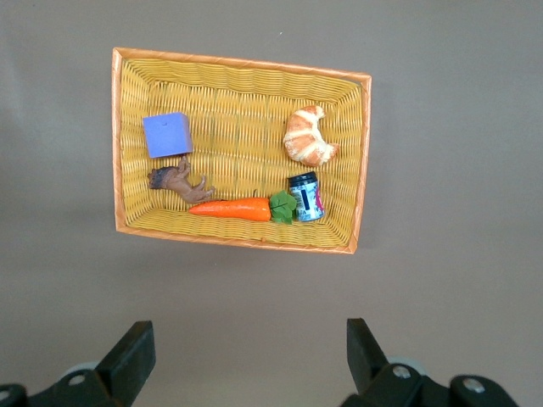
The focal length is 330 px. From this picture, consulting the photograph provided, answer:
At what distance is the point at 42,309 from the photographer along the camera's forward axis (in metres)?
0.587

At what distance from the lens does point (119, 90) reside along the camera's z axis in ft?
1.574

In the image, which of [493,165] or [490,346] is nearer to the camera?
[493,165]

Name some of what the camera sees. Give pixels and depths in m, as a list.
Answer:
- yellow basket [242, 64]: 0.482 m

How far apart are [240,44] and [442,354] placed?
26.52 inches

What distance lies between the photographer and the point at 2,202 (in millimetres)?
561

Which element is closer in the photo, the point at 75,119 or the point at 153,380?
the point at 75,119

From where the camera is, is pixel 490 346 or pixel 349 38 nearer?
pixel 349 38

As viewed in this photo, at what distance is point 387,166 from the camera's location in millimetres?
572

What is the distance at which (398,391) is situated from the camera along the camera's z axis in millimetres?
94

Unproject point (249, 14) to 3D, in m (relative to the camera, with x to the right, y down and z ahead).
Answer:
(-0.040, -0.311, 0.534)

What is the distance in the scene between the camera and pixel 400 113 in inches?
22.06

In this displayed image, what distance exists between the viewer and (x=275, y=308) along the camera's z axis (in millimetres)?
599

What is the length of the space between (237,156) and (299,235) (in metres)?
0.170

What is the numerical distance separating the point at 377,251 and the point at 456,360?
27.4 centimetres

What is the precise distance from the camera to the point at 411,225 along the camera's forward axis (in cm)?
58.7

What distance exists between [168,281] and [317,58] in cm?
46.6

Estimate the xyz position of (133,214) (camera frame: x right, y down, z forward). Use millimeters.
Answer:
(-227, 15, 532)
